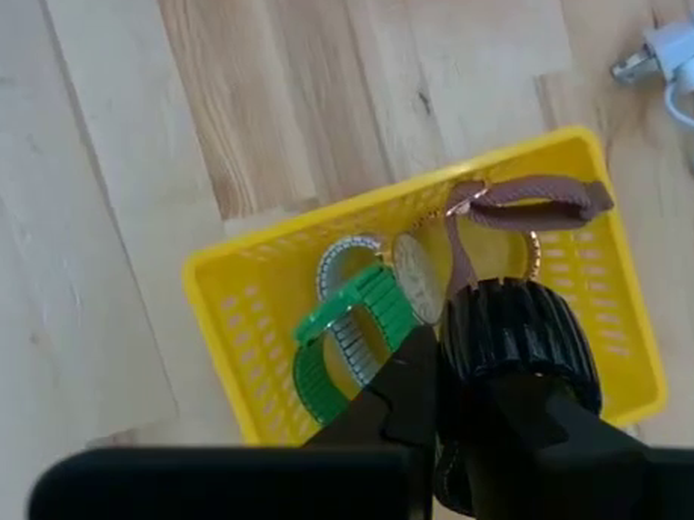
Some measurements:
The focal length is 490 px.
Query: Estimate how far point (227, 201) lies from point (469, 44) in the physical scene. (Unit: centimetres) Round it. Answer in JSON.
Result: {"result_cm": 13}
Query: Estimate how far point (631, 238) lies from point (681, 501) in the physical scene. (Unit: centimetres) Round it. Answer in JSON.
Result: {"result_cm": 23}
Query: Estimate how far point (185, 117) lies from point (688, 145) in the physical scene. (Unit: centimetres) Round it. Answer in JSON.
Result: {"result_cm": 24}
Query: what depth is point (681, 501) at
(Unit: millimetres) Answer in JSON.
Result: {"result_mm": 34}
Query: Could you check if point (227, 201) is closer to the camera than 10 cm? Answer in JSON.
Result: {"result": false}
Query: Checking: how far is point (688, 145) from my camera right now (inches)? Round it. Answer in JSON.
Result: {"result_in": 9}
